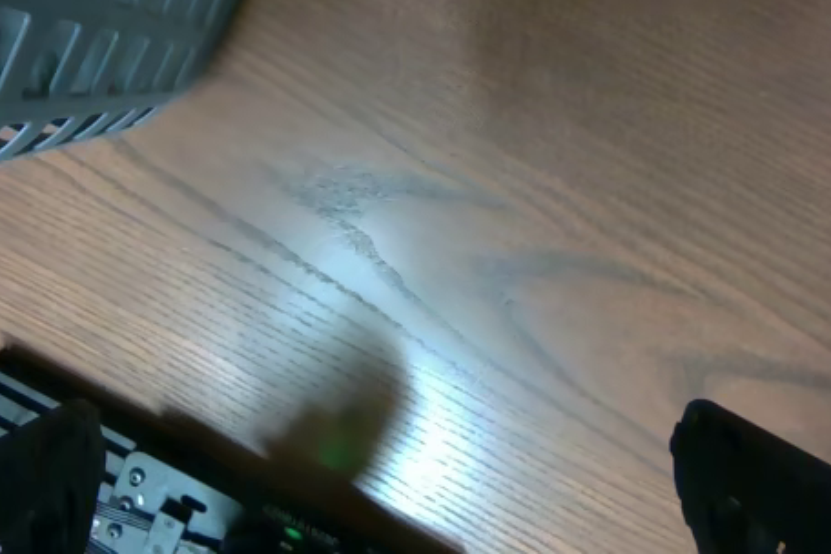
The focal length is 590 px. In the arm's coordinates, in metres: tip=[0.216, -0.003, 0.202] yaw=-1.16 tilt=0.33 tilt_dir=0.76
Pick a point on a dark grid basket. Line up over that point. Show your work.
Dark grid basket: pixel (10, 19)
Where the gripper would land: (427, 229)
Error right in the picture: about -0.104 m
Error up in the picture: about 0.078 m
Picture right, in the arm's axes = (cos(yaw), sin(yaw)) = (cos(-1.16), sin(-1.16)) = (0.399, -0.917)
Picture up, in the arm's axes = (-sin(yaw), cos(yaw)) = (0.917, 0.399)
Move = error right * picture right + error up * picture up = -0.104 * (0.399, -0.917) + 0.078 * (0.917, 0.399) = (0.030, 0.126) m
Target = tip + move = (0.216, -0.003) + (0.030, 0.126) = (0.246, 0.123) m
Length of the move = sqrt(0.030^2 + 0.126^2) = 0.130 m
Lined up already (within 0.02 m)? 0.130 >= 0.02, so no
